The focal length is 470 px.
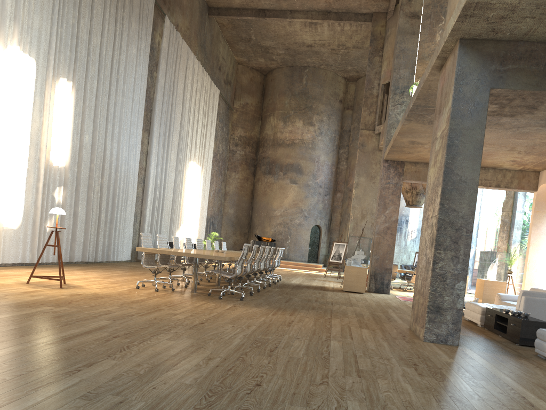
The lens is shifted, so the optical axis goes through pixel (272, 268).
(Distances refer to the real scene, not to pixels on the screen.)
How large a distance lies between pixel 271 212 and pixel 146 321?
22.7 metres

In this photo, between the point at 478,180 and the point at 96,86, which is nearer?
the point at 478,180

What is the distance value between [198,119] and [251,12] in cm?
539

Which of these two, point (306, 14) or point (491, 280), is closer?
point (306, 14)

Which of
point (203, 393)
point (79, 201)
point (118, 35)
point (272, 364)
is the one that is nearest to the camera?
point (203, 393)

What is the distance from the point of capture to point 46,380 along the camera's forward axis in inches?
118

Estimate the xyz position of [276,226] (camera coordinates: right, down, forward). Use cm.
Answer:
(23, -245, 2753)

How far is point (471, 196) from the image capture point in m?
5.91

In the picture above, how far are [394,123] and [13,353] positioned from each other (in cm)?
1228

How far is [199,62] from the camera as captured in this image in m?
20.3

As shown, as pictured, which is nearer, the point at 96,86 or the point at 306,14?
the point at 96,86

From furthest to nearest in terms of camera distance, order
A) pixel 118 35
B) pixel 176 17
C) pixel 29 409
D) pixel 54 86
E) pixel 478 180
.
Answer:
pixel 176 17 > pixel 118 35 > pixel 54 86 > pixel 478 180 > pixel 29 409

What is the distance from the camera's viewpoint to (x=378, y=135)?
20276 millimetres

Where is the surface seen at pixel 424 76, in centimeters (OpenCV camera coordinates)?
(239, -302, 737)

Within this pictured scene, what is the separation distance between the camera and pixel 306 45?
952 inches

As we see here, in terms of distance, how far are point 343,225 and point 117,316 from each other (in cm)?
2391

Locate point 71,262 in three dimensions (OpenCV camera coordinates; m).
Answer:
(-5.37, -0.16, 12.50)

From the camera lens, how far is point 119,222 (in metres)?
14.6

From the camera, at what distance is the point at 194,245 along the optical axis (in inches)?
792

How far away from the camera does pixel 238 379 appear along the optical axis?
349 centimetres

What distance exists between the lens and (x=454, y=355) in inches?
209

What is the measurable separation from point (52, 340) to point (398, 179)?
11.4 meters

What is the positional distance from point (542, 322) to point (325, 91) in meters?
23.5
